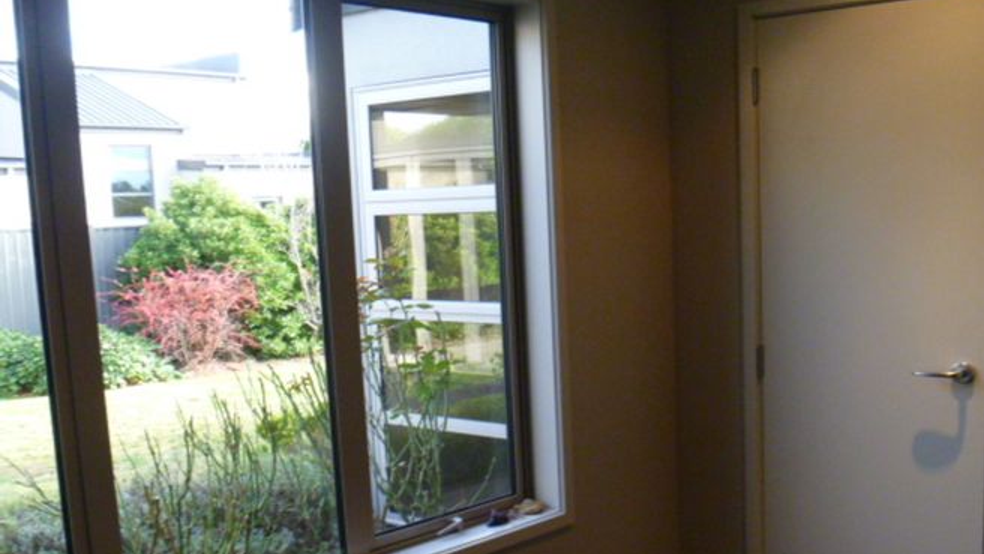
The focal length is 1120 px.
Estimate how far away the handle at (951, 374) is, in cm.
302.9
